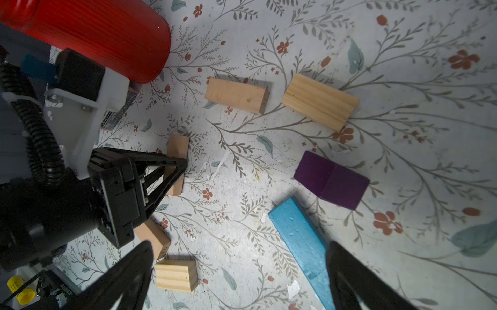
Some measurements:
Q: Scanning this photo from bottom to top, which of the purple block located at (330, 180) or the smooth brick located at (236, 94) do you reach last?
A. the purple block
B. the smooth brick
A: B
Q: From the camera's view, is it untrue that the smooth brick located at (236, 94) is not to the right of the grainy brick located at (319, 102)?
A. yes
B. no
A: B
Q: If you walked around to the far side and faced the camera, would the grainy brick located at (319, 102) be on your right or left relative to the smooth brick located at (236, 94)?
A. left
B. right
A: A
